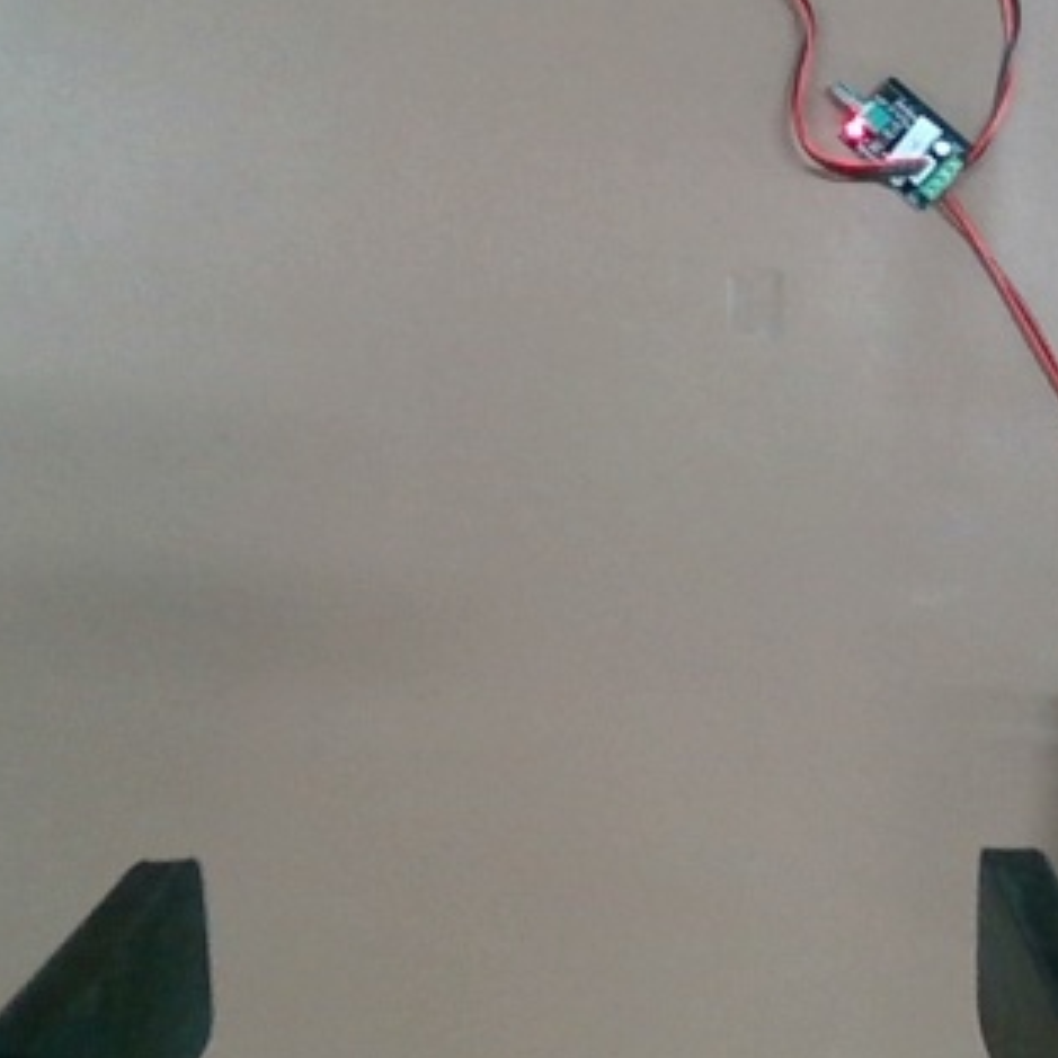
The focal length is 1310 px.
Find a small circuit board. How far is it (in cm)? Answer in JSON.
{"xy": [894, 123], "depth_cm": 56.4}
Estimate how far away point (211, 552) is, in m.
0.567
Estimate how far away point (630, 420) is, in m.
0.574
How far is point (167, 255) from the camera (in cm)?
55.8
